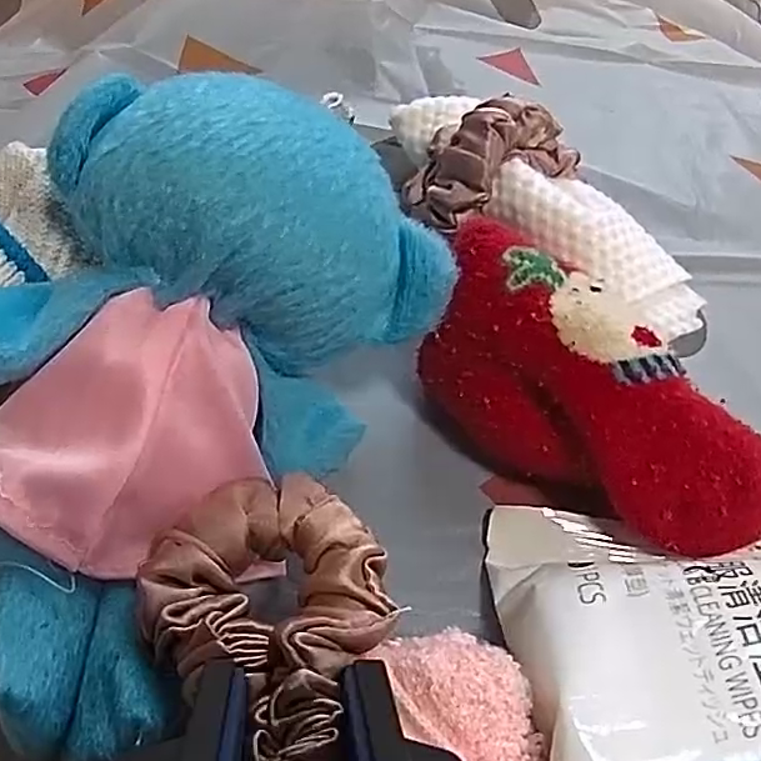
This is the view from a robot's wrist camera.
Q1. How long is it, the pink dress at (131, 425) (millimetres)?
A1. Approximately 58 mm.

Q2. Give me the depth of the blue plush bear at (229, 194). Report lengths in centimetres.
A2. Approximately 14.2 cm.

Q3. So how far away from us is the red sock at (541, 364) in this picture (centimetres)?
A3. Approximately 15.5 cm.

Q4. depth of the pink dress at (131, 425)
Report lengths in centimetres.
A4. Approximately 14.1 cm.

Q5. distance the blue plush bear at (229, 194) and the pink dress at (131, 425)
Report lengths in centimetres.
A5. Approximately 4.9 cm.

